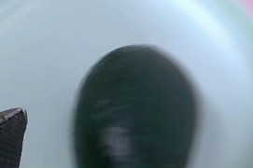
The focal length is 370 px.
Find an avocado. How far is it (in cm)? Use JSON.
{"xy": [135, 158], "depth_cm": 14.0}
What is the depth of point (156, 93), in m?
0.15
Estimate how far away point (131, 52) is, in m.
0.16
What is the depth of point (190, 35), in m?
0.23
